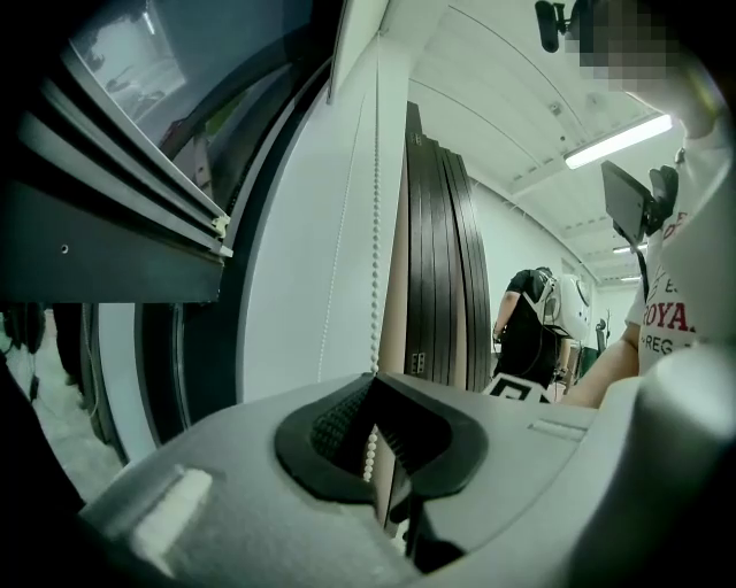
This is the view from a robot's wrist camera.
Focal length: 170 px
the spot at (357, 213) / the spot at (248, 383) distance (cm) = 37.8
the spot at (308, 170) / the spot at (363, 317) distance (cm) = 31.6
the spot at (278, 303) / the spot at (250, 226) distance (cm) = 13.8
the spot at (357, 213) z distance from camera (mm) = 321
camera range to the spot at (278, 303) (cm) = 27.7
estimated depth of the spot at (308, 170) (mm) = 300
